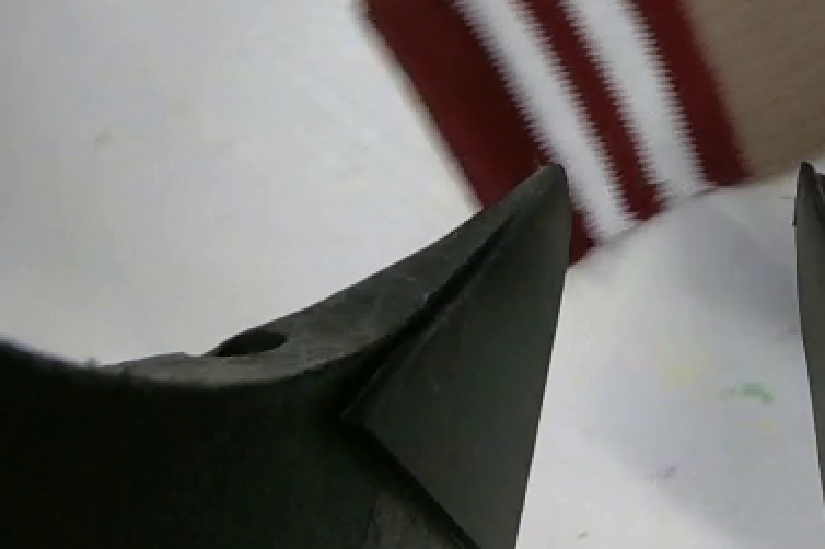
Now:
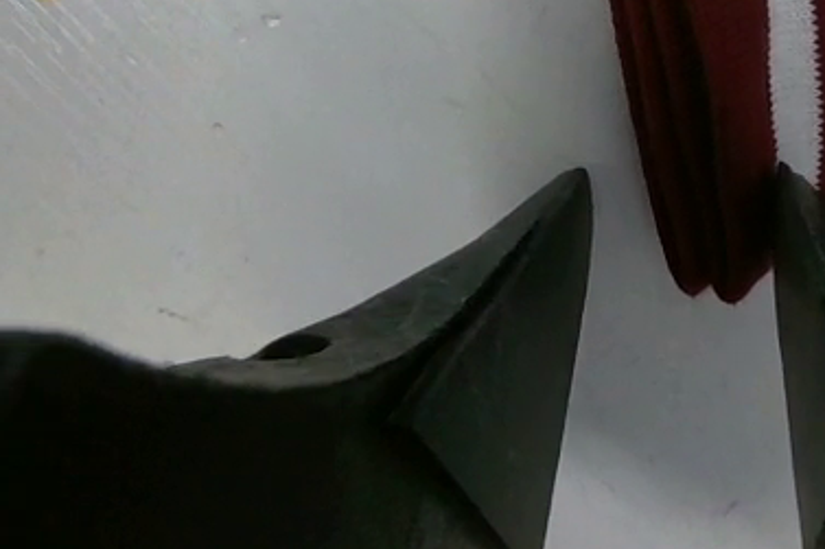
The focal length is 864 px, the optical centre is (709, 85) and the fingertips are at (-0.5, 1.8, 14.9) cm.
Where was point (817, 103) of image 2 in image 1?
[583, 110]
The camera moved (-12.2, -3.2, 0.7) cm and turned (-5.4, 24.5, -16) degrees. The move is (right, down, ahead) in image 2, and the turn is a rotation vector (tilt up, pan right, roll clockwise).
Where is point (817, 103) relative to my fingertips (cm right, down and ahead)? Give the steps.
In image 1: (583, 110)
Lens distortion: small
Corrected for the turn = (583, 110) rotated by (5.4, -24.5, 16) degrees = (166, -75)
Disparity in x = 166 - 817 = -651 px
Pixels from centre = 166 - 709 = -543 px
Depth = (focal length * move right - pixels from centre * move ahead) / disparity = (864 * (-12.2) - (-543) * 0.7) / (-651) = (-10540.8 - (-380.1)) / (-651) = -10160.7 / (-651) = 15.6 cm
Right of the camera = (x - centre x) * depth / focal length = (817 - 709) * 15.6 / 864 = 1.9 cm
Down from the camera = (y - centre y) * depth / focal length = (103 - 85) * 15.6 / 864 = 0.3 cm
Offset = (right, down, depth) - fingertips = (1.9, 0.3, 15.6) - (-0.5, 1.8, 14.9) = (2.4, -1.5, 0.7) cm
Would the fingertips close on that exact spot? no
